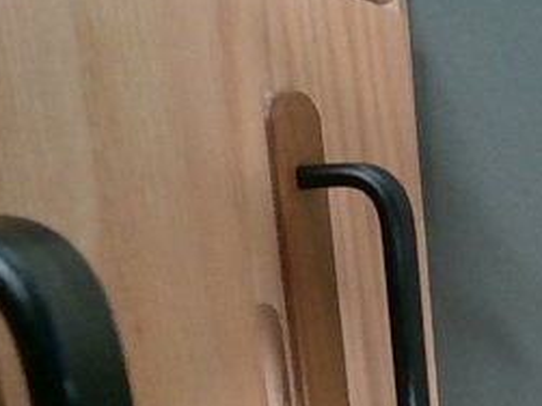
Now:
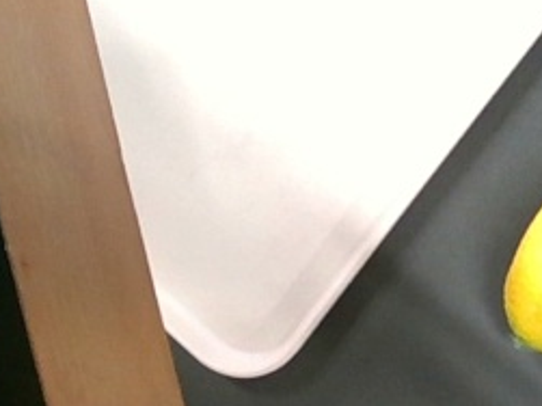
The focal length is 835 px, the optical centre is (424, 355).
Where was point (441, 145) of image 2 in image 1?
out of view
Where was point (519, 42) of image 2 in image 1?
out of view
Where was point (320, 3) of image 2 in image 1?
out of view
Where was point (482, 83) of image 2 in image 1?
out of view
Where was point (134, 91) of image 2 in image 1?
out of view
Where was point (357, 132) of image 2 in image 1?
out of view
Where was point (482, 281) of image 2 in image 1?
out of view
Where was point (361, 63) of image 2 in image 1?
out of view
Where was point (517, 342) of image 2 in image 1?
out of view
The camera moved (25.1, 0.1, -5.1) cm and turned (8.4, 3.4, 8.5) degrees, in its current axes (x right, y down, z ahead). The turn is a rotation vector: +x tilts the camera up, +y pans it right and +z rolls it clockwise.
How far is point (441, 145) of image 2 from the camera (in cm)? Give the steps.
Same point in image 1: out of view, so can't triangulate
Depth ≈ 35.2 cm
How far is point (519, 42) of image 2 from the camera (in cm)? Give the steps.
Same point in image 1: out of view, so can't triangulate
Depth ≈ 34.0 cm
